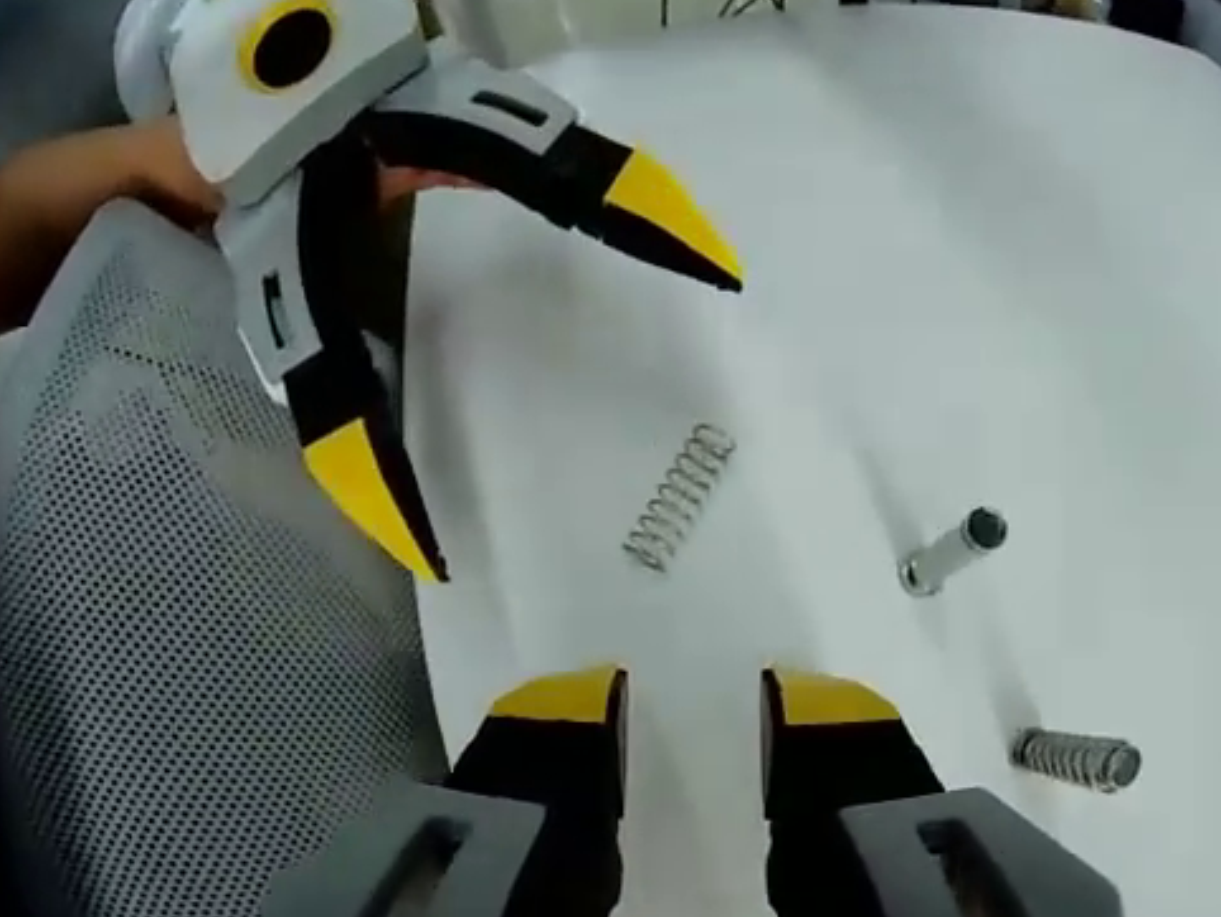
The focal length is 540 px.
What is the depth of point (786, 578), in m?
0.168
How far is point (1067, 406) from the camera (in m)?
0.179
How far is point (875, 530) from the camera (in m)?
0.171
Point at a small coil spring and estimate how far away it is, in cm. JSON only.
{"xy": [682, 497], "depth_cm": 18.6}
